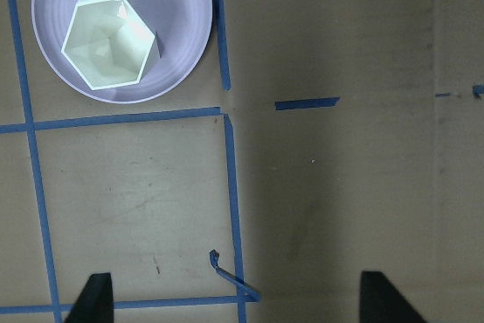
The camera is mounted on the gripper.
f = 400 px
Calculate the end-effector-frame translation, excluding approach, that aligns the gripper with the whole plate seen at (188,7). left by 3.3cm, up by 16.4cm
What advance is still needed to bring the fingertips level with the whole plate seen at (188,7)? 31.1cm
